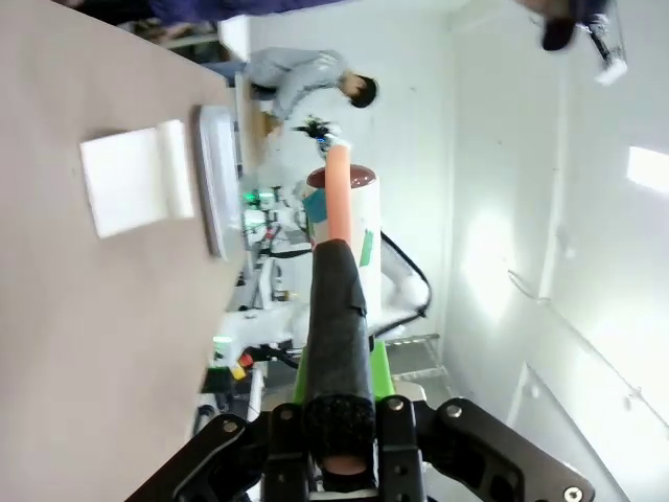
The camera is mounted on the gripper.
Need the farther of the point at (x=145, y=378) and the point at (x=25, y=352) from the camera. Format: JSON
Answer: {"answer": "point at (x=145, y=378)"}
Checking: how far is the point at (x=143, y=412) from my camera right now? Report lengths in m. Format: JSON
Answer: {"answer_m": 0.40}
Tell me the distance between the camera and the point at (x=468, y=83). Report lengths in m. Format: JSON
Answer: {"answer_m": 3.35}
